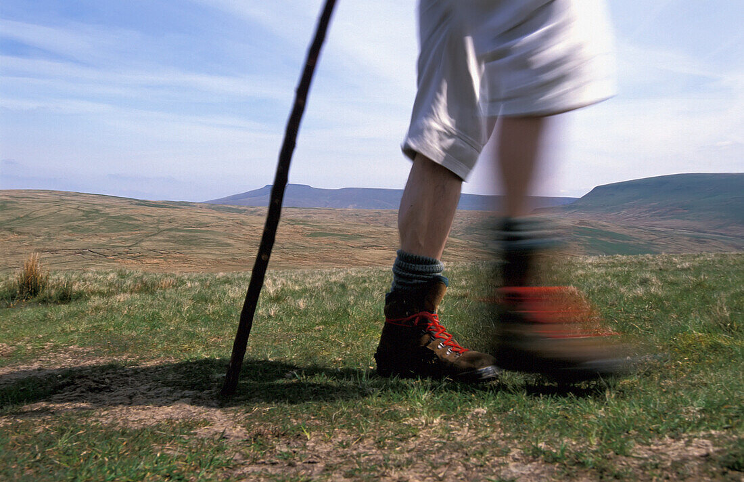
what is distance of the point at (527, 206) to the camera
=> Depth: 1.41 m.
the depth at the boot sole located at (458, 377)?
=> That's 1.45 m.
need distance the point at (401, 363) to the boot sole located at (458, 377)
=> Around 0.15 m, point to point.
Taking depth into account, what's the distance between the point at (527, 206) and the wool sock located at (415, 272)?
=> Approximately 0.30 m.
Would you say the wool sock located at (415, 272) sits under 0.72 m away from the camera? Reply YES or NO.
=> NO
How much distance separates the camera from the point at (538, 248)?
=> It's 1.38 m away.
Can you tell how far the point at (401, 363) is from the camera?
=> The camera is 1.50 m from the point at (401, 363).
